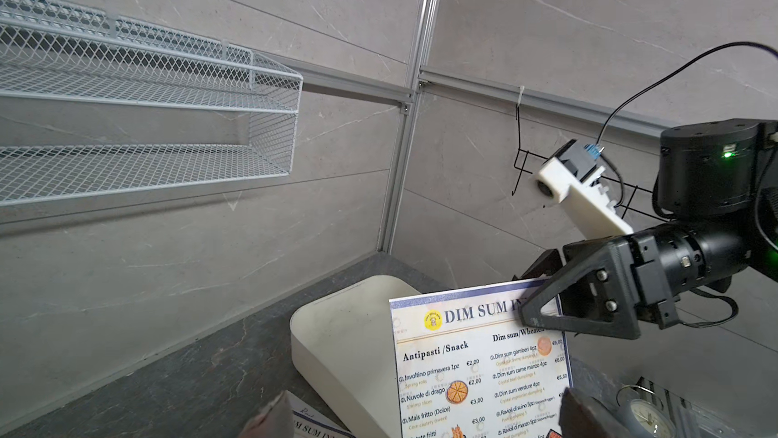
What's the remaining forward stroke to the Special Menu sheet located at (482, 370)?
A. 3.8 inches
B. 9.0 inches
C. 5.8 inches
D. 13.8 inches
A
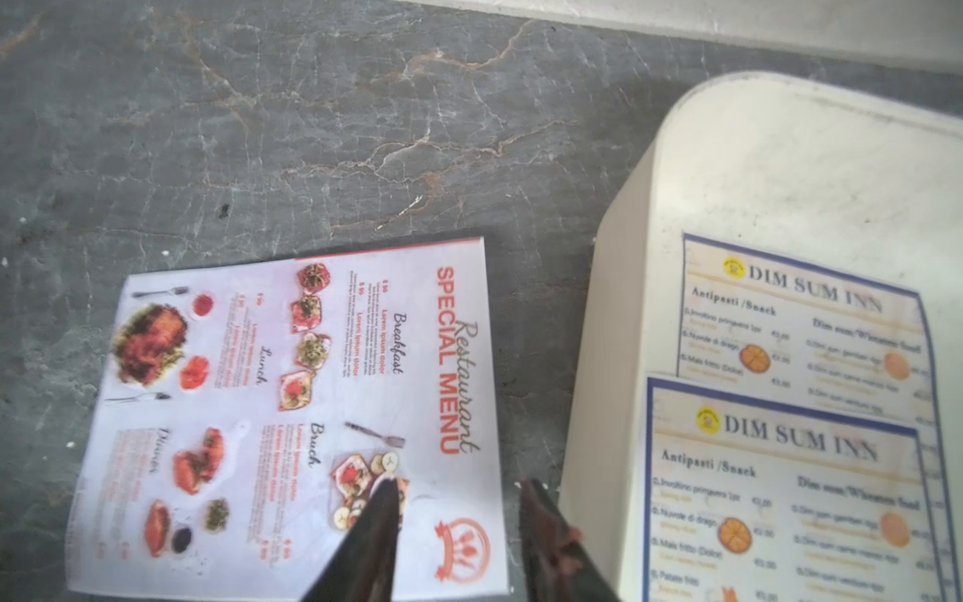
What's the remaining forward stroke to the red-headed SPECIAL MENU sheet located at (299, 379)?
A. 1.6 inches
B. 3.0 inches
B
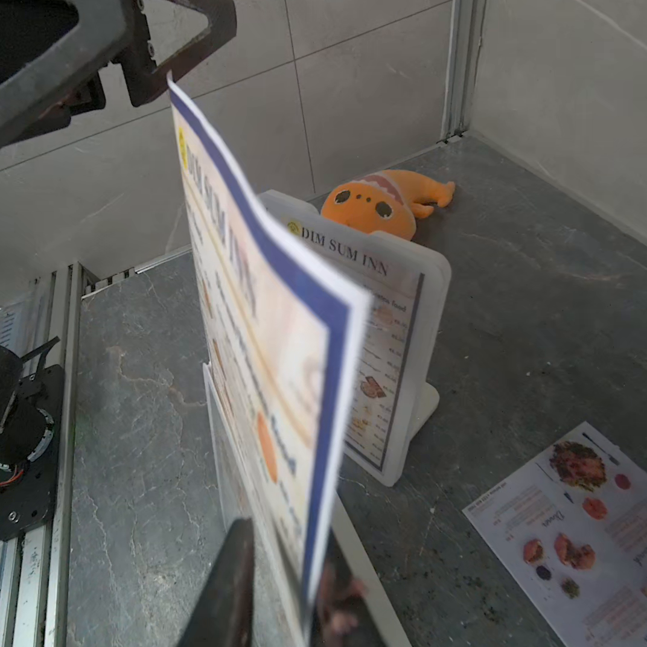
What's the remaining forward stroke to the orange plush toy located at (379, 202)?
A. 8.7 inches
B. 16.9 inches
B
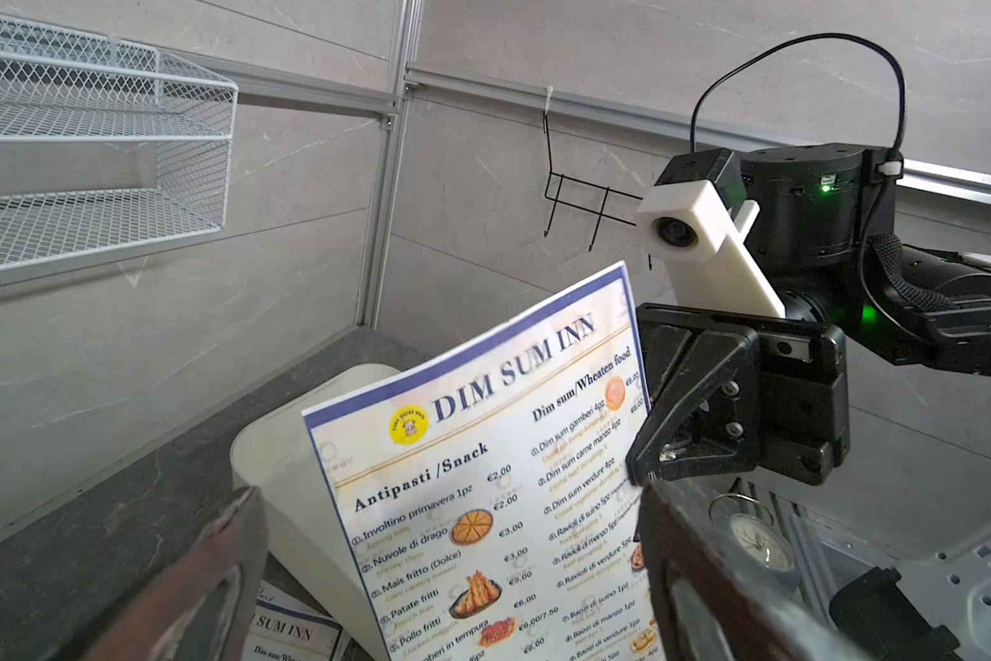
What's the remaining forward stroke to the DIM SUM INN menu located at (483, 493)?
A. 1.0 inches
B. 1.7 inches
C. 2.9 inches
B
